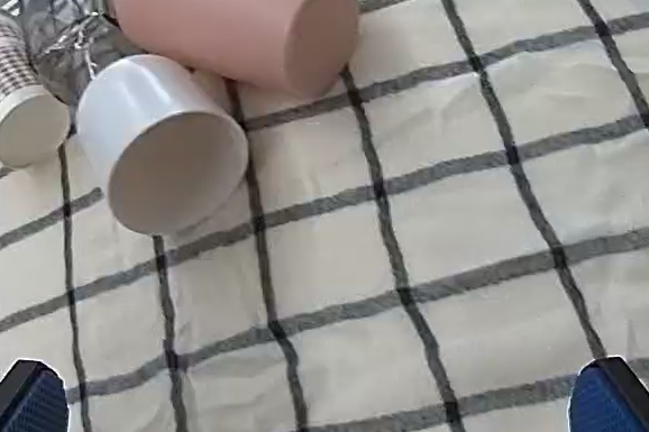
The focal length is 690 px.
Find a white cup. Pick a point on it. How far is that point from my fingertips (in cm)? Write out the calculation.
Where the fingertips would meet: pixel (324, 370), depth ~ 12.9 cm
White cup: pixel (167, 154), depth ~ 28.9 cm
Ahead = object depth - fingertip depth = 28.9 - 12.9 = 16.0 cm
Right of the fingertips ~ -6.5 cm
Down from the fingertips ~ -4.7 cm
Distance = sqrt(ahead**2 + right**2 + down**2) = sqrt(16.0**2 + (-6.5)**2 + (-4.7)**2) = 17.9 cm
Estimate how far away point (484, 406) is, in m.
0.237
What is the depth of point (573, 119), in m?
0.274
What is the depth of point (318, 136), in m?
0.320
